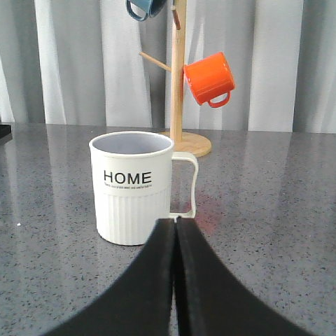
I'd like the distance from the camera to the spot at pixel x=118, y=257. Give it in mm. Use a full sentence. In this image, the depth of the spot at pixel x=118, y=257 is roughly 322 mm.
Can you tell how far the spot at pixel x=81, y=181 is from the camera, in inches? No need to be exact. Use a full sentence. From where the picture was taken, the spot at pixel x=81, y=181 is about 19 in away.
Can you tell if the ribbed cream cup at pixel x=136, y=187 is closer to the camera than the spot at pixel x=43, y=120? Yes
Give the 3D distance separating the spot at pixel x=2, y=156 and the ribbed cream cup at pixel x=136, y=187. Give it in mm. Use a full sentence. The vector from the spot at pixel x=2, y=156 to the ribbed cream cup at pixel x=136, y=187 has a length of 352 mm.
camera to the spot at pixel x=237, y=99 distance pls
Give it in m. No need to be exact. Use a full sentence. The range from the camera to the spot at pixel x=237, y=99 is 0.74 m.
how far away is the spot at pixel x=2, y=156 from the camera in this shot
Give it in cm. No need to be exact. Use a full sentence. Along the camera's viewing axis, the spot at pixel x=2, y=156 is 57 cm out.
